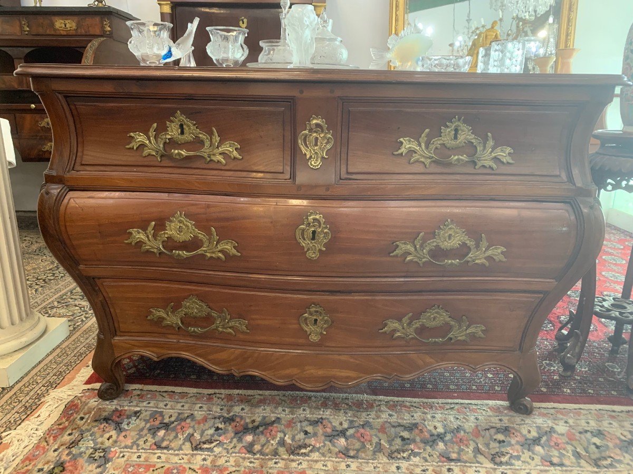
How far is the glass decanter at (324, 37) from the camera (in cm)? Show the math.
Edge pixels: (325, 10), (315, 64)
True span ~ 17.9 cm
Span in the image = sqrt((325 - 315)**2 + (64 - 10)**2) = 55 px
Focal length ~ 410 px
Distance from the camera = focal length * true span / span in the image = 410 * 17.9 / 55 = 133.4 cm
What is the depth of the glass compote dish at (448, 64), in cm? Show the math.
Edge pixels: (418, 63), (471, 63)
True span ~ 16.0 cm
Span in the image = 471 - 418 = 53 px
Distance from the camera = focal length * true span / span in the image = 410 * 16.0 / 53 = 123.8 cm
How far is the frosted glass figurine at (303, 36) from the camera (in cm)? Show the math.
Edge pixels: (301, 4), (301, 67)
True span ~ 17.3 cm
Span in the image = 67 - 4 = 63 px
Distance from the camera = focal length * true span / span in the image = 410 * 17.3 / 63 = 112.6 cm
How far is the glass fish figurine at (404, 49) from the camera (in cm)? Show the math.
Edge pixels: (370, 48), (430, 48)
True span ~ 19.0 cm
Span in the image = 430 - 370 = 60 px
Distance from the camera = focal length * true span / span in the image = 410 * 19.0 / 60 = 129.8 cm
